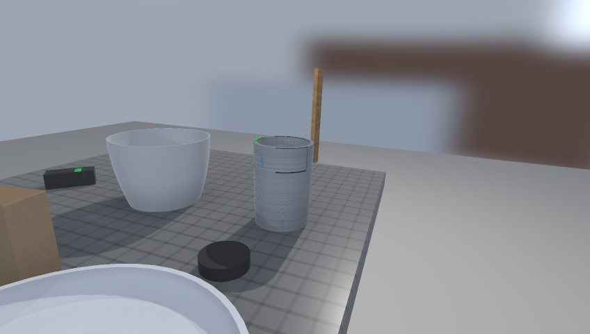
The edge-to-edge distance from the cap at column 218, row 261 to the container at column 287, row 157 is 5 cm.
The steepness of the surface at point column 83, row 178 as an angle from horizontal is 90 deg.
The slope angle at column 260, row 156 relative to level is 90 deg.
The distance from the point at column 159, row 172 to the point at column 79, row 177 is 18 cm.
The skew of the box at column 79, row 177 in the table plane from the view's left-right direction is 29 deg.
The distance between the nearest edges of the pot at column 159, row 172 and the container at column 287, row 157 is 7 cm.
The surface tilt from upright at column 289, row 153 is 0 deg.
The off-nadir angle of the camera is 74 deg.
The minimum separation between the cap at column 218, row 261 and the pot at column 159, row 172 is 11 cm.
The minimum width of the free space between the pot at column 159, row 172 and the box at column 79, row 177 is 7 cm.
